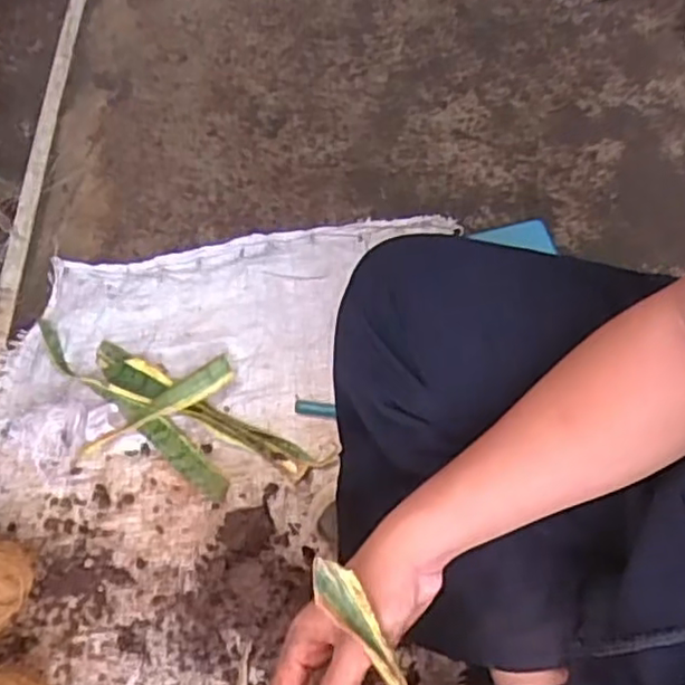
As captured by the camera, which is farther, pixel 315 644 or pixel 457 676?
pixel 457 676

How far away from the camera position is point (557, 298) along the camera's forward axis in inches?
21.56

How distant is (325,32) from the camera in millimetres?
979

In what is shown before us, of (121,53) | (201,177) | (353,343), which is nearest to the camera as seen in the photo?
(353,343)

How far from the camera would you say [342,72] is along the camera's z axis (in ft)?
3.134

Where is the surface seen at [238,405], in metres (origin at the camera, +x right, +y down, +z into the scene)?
(-0.106, 0.063, 0.754)

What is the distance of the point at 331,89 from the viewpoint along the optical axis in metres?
0.943

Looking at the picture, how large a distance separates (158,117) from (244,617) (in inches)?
24.02

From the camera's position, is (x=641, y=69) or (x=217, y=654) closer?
(x=217, y=654)

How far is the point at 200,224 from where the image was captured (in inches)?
33.73

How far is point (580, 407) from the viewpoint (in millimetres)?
438

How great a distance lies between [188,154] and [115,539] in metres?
0.460

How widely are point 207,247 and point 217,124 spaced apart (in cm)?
18.8

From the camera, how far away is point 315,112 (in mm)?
932

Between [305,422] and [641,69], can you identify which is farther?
[641,69]

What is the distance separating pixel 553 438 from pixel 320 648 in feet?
0.666

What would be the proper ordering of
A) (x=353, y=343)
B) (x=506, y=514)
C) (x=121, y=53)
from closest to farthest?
(x=506, y=514) → (x=353, y=343) → (x=121, y=53)

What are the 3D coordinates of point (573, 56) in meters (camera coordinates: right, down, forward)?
(0.328, -0.405, 0.977)

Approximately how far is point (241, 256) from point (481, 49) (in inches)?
18.20

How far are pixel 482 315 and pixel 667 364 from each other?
16.3 cm

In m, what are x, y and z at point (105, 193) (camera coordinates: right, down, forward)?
(-0.287, -0.182, 0.872)

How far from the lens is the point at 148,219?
86.1cm

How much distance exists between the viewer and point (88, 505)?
28.56 inches
